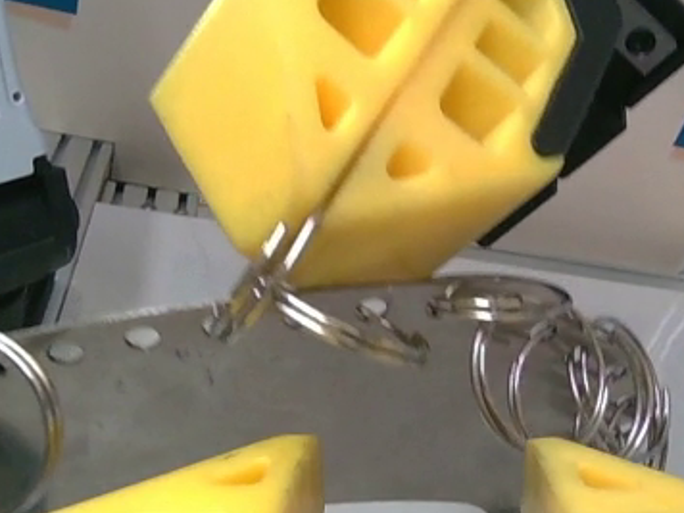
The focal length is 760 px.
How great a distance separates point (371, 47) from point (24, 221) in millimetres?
381

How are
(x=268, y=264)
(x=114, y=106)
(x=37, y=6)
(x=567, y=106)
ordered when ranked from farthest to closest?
(x=114, y=106) > (x=37, y=6) > (x=567, y=106) > (x=268, y=264)

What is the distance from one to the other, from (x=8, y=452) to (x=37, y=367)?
0.01m

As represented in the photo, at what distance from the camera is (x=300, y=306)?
9.3 centimetres

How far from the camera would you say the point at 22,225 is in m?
0.43

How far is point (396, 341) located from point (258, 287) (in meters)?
0.03

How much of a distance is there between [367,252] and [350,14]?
0.03 m

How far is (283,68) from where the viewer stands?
85 millimetres

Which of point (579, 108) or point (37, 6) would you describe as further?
point (37, 6)

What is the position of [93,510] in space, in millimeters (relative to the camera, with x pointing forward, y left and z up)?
(76, 23, -24)

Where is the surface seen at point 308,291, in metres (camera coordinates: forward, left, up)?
(0.094, 0.004, -0.004)

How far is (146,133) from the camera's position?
0.77 m

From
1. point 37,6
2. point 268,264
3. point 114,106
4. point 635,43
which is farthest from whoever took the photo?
point 114,106

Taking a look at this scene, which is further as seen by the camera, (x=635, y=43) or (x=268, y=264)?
(x=635, y=43)

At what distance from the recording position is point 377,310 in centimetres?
10.3

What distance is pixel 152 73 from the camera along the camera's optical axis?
727 millimetres

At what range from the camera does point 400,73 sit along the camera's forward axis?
92 mm

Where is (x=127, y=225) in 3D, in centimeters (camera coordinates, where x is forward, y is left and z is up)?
(67.2, 18.3, 2.8)

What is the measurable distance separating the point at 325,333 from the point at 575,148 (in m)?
0.09

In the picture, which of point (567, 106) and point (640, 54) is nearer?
point (567, 106)

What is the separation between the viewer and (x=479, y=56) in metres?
0.10

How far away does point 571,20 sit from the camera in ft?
0.37
